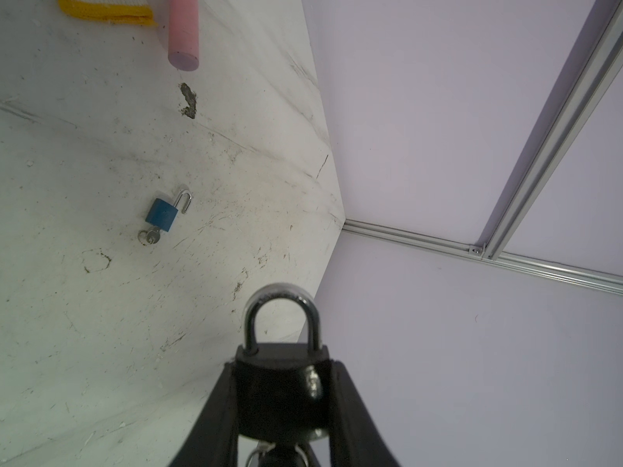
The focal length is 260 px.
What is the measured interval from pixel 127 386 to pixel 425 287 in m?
0.706

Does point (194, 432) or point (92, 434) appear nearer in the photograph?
point (194, 432)

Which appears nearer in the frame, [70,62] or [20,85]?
[20,85]

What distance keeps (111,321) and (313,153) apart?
1.440 ft

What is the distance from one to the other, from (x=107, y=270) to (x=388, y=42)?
48.9cm

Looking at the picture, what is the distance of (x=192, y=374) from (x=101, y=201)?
0.832 feet

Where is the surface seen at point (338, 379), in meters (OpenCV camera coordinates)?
(0.008, 0.043, 0.085)

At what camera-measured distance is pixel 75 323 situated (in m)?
0.204

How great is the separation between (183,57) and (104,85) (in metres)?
0.066

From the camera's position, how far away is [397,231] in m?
0.835

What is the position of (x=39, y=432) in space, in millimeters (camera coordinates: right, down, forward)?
(-224, 154, 196)

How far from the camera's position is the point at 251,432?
0.286 ft

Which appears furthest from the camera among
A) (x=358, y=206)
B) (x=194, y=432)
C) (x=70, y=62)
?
(x=358, y=206)

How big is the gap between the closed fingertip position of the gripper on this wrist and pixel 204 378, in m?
0.353

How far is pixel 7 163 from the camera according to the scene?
15.0cm

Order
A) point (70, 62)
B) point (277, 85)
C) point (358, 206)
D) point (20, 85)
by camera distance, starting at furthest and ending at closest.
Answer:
1. point (358, 206)
2. point (277, 85)
3. point (70, 62)
4. point (20, 85)

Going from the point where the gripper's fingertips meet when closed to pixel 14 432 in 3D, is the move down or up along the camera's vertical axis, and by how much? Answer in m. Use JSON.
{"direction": "down", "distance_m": 0.094}

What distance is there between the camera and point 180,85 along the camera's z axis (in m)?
0.249

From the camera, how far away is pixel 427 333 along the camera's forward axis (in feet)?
2.299

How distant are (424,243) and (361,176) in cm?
27.6

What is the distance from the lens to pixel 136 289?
248 millimetres

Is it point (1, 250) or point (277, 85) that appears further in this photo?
point (277, 85)

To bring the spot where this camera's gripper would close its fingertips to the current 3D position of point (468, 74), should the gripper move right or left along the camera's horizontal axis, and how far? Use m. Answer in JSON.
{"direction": "right", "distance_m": 0.252}

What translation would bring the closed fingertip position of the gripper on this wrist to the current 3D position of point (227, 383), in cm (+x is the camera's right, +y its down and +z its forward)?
(-1.6, -0.6, -1.4)

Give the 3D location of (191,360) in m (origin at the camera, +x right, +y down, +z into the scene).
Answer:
(-0.164, 0.161, 0.343)

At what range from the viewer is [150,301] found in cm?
26.8

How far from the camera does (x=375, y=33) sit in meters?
0.426
